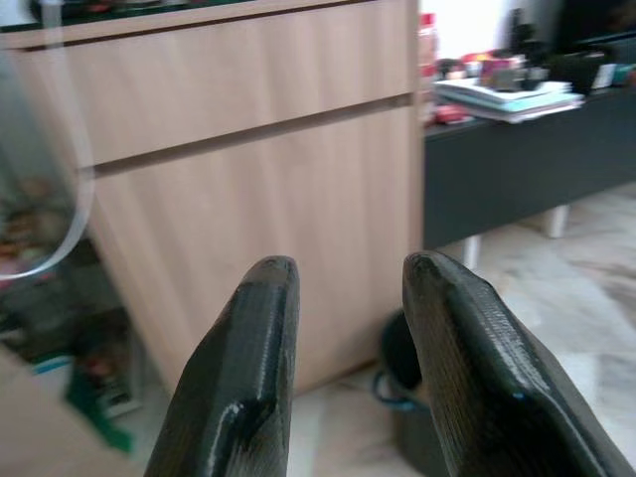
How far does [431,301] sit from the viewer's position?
79 mm

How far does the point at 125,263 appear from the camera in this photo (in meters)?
0.646

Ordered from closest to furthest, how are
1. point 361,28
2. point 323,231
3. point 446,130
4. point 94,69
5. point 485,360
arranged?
point 485,360 → point 94,69 → point 361,28 → point 323,231 → point 446,130

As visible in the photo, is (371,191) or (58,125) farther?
(371,191)

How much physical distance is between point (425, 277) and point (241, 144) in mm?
589

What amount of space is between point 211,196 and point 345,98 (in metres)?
0.272

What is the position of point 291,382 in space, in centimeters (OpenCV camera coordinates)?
(-0.6, 2.7, 7.5)

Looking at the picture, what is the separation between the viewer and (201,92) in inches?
22.51

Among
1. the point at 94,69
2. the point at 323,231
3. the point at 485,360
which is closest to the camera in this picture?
the point at 485,360

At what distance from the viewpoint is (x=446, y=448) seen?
74mm

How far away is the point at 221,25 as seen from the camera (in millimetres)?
541

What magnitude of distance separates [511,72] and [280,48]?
706mm

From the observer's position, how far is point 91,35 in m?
0.488

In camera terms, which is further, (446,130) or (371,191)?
(446,130)

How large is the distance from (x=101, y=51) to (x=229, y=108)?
0.569ft

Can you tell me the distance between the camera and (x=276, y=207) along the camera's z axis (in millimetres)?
712

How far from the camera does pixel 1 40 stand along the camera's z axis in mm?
458

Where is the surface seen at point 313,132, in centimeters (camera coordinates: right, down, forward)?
(-1.3, -17.4, 67.3)

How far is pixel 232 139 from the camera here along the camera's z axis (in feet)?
2.052

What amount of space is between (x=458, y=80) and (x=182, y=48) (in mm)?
919

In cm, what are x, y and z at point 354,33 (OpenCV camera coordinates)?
(5.0, -31.3, 61.9)

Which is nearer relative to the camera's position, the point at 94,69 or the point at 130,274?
the point at 94,69

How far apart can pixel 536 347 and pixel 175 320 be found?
0.751 m
